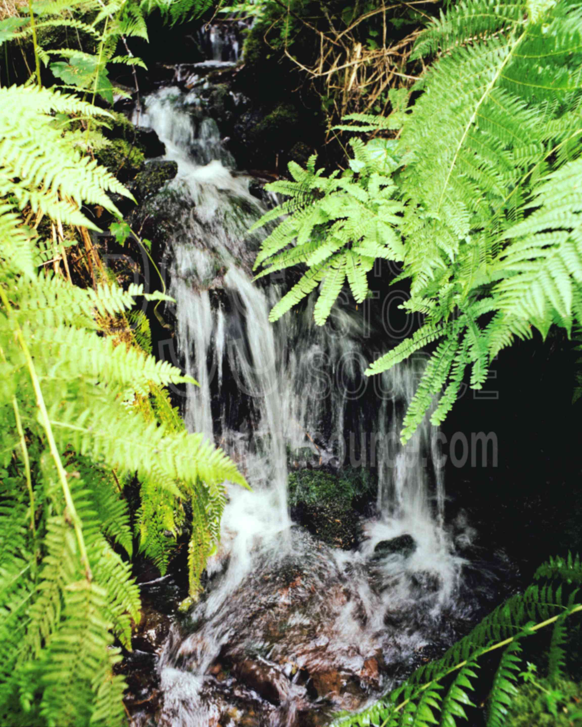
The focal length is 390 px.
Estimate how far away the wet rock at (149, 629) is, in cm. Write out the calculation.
Edges: (150, 605), (135, 650)
True span ~ 32.1 cm
Span in the image = sqrt((150 - 135)**2 + (650 - 605)**2) = 47 px
Depth = focal length * true span / span in the image = 390 * 32.1 / 47 = 266.4 cm
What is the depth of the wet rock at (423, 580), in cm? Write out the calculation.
Edges: (411, 582), (439, 582)
True span ~ 22.3 cm
Span in the image = 439 - 411 = 28 px
Depth = focal length * true span / span in the image = 390 * 22.3 / 28 = 310.6 cm
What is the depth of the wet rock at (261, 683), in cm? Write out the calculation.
Edges: (238, 661), (289, 697)
True span ~ 39.0 cm
Span in the image = sqrt((289 - 238)**2 + (697 - 661)**2) = 62 px
Depth = focal length * true span / span in the image = 390 * 39.0 / 62 = 245.3 cm
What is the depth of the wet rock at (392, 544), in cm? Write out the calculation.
Edges: (373, 555), (415, 543)
True span ~ 37.5 cm
Span in the image = sqrt((415 - 373)**2 + (555 - 543)**2) = 44 px
Depth = focal length * true span / span in the image = 390 * 37.5 / 44 = 332.4 cm
